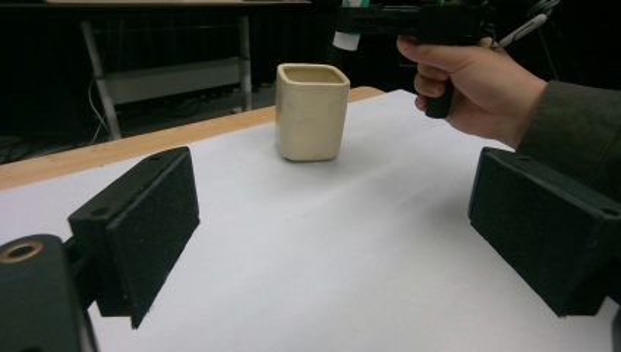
Q1. Depth reading at the cream cup at <312, 112> (cm)?
A1. approximately 38.0 centimetres

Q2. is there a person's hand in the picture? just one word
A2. yes

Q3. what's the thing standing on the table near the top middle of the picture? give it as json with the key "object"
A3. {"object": "cup"}

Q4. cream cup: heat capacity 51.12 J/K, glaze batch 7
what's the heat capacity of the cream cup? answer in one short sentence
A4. the cream cup's heat capacity is 51.12 J/K.

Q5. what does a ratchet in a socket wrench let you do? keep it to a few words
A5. turn without repositioning the wrench

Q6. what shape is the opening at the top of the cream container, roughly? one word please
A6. square

